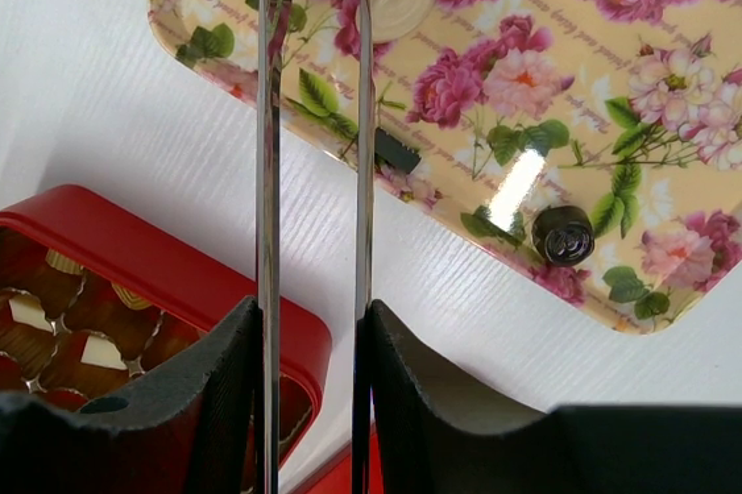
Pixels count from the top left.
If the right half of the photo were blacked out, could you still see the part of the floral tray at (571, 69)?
No
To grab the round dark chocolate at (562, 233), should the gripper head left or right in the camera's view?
Right
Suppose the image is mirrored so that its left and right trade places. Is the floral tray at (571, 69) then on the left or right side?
Left
